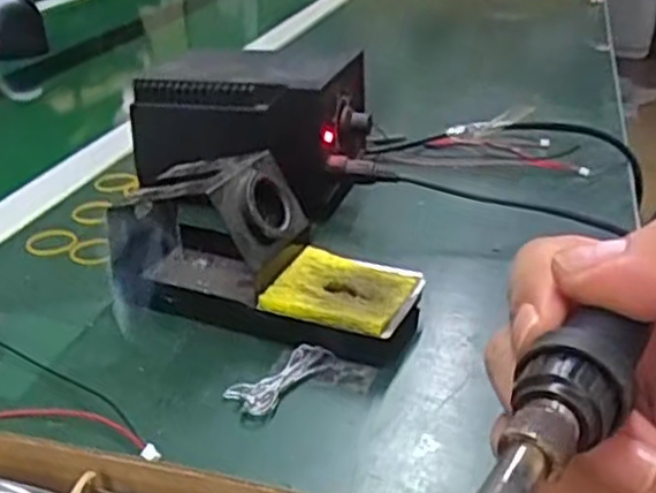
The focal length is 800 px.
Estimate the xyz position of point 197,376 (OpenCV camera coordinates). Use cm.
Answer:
(-6.3, 6.3, 38.2)

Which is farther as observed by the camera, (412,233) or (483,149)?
(483,149)

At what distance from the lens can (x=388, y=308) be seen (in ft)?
1.318

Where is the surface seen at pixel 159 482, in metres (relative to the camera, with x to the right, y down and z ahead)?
(-0.053, 0.074, 0.245)

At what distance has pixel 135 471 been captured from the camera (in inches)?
9.66

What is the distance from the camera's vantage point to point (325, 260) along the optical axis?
0.439m

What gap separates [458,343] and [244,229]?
0.125m

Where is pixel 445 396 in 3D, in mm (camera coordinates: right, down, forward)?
(55, 70, 371)

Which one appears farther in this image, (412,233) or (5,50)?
(5,50)

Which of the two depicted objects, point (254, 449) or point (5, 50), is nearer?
point (254, 449)

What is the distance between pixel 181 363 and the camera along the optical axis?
1.279ft

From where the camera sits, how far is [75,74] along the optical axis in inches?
76.99

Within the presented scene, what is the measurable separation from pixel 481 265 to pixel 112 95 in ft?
5.795

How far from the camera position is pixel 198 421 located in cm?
34.8

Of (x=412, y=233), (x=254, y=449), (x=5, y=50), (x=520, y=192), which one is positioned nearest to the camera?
(x=254, y=449)

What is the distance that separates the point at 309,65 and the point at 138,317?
773 millimetres

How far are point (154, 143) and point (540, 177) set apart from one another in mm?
291

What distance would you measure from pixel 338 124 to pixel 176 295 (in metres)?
0.185

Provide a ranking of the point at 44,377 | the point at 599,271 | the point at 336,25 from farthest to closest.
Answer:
the point at 336,25, the point at 44,377, the point at 599,271

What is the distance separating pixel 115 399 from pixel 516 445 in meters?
0.246

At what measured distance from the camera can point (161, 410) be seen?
353 millimetres

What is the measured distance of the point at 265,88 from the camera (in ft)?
1.672

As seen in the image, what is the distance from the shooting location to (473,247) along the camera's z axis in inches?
20.09
